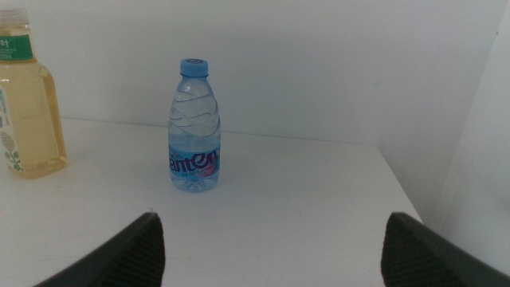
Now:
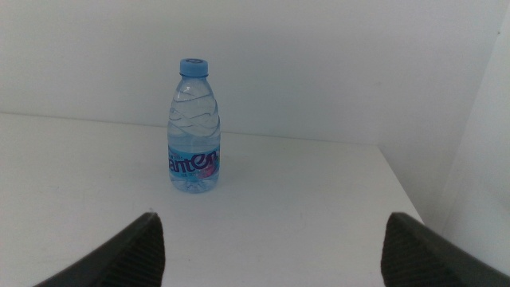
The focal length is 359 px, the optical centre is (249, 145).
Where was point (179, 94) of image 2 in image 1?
[180, 94]
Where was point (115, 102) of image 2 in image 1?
[115, 102]
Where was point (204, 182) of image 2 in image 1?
[204, 181]
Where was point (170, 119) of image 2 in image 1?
[171, 119]
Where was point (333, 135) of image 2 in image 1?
[333, 135]
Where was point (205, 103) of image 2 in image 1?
[205, 103]
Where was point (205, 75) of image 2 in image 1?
[206, 75]
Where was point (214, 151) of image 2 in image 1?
[215, 151]
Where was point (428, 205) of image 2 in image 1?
[427, 204]
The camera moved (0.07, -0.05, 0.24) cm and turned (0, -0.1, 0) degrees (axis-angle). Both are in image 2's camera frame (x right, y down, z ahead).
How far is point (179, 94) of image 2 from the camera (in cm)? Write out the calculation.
In image 1: (180, 94)
Lens distortion: small
With the camera's turn undone = (180, 94) rotated by (0, 0.1, 0) degrees = (181, 94)
Disparity in x = 181 - 179 = 2 px, too small to triangulate
Depth ≈ 42.5 cm
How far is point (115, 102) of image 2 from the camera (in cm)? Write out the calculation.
In image 1: (115, 102)
Lens distortion: small
With the camera's turn undone = (115, 102) rotated by (0, 0.1, 0) degrees = (116, 102)
Disparity in x = 116 - 115 = 1 px, too small to triangulate
Depth ≈ 63.6 cm
